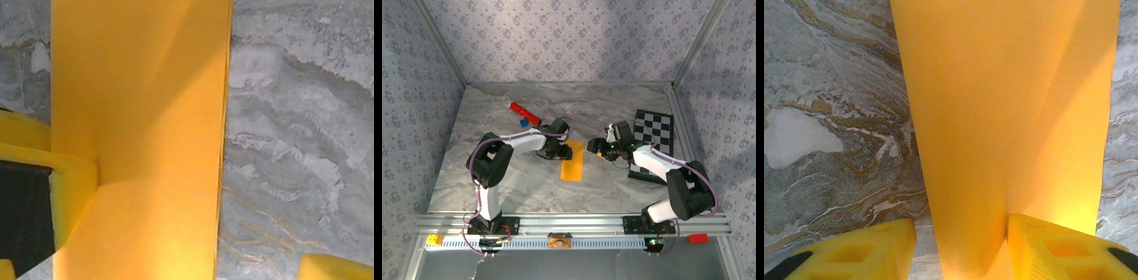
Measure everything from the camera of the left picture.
Along the tool's pointing axis, how far past the tip is the folded orange-yellow rectangle located at (138, 179)?
Approx. 10 cm.
